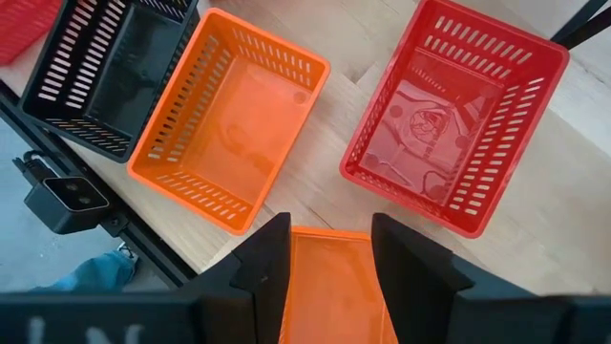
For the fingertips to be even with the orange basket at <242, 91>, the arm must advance 21 cm.
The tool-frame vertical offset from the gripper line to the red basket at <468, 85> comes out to 3 cm up.
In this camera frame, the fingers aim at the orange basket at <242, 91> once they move up.
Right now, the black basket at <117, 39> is 32 cm from the gripper tips.
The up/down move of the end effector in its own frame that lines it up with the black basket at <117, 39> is 7 cm up.
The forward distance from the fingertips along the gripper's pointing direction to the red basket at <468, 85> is 19 cm.
